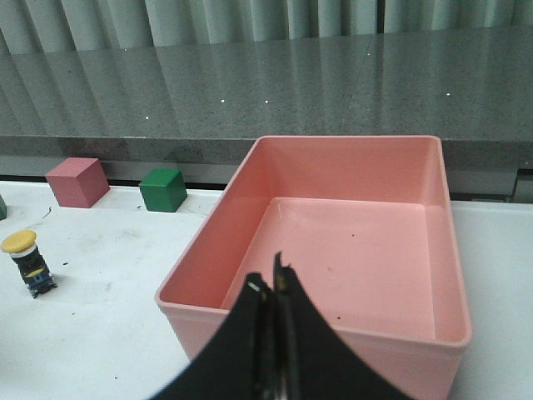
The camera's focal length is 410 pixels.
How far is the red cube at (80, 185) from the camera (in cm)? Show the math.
Physical size: about 8.8 cm
Opposite edges: (67, 159), (90, 205)
Size in the image = sqrt((90 - 67)^2 + (205 - 159)^2) = 51 px
Depth = focal length * physical size / size in the image = 410 * 8.8 / 51 = 70.7 cm
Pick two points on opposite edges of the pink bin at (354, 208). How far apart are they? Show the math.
Physical size: about 24.0 cm
Opposite edges: (203, 227), (461, 274)
Size in the image = sqrt((461 - 203)^2 + (274 - 227)^2) = 262 px
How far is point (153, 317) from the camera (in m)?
0.461
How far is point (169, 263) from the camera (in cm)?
53.5
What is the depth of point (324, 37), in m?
1.022
